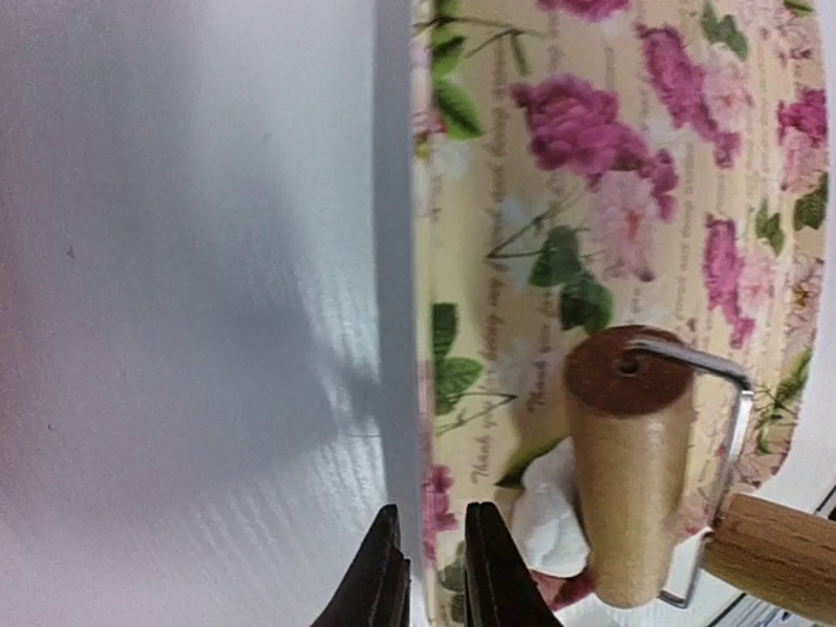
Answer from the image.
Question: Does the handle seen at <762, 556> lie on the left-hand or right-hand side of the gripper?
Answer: right

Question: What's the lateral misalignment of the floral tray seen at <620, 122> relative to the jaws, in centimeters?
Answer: right: 5.2 cm

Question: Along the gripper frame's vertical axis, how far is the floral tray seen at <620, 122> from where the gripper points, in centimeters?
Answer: up: 7.1 cm

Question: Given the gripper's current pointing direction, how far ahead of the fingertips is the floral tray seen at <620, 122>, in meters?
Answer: 0.077 m

